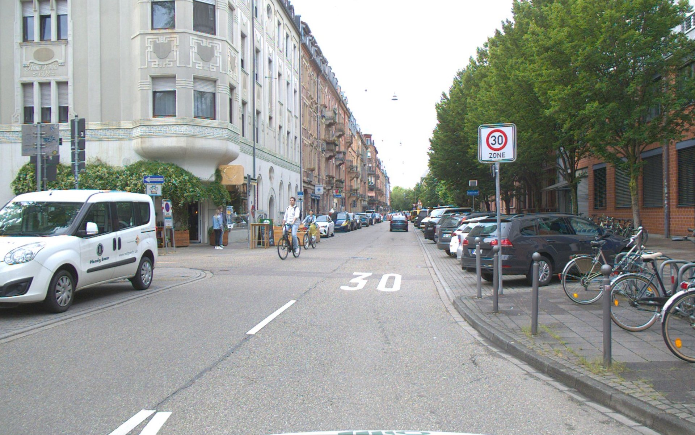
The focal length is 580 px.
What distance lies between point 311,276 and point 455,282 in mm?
3645

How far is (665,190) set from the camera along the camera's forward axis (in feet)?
81.4

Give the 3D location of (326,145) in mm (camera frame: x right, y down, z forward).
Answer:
(-2956, -7137, 64405)

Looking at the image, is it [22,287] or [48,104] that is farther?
[48,104]

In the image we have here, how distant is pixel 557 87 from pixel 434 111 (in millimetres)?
27164

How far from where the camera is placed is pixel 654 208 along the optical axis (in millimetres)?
26294

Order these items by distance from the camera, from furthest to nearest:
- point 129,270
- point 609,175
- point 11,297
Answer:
1. point 609,175
2. point 129,270
3. point 11,297

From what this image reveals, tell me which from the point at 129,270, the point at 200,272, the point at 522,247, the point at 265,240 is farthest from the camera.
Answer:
the point at 265,240

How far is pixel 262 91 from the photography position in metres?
36.7

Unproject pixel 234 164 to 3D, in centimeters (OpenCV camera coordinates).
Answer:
(-616, -242, 3034)

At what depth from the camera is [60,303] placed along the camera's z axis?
8664mm

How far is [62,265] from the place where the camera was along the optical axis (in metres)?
8.74

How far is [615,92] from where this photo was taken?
18624mm

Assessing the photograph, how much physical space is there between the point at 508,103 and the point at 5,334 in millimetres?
23390

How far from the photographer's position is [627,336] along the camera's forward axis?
21.9ft

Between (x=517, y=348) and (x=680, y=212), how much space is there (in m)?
20.7

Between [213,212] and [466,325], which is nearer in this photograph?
[466,325]

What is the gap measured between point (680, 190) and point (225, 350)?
23.1 m

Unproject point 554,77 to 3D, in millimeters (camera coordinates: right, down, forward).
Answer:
(6663, -4298, 19321)

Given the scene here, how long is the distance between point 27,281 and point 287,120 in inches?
1460

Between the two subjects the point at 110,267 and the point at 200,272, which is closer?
the point at 110,267

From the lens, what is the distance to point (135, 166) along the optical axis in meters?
26.0

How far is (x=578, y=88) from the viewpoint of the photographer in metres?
20.0
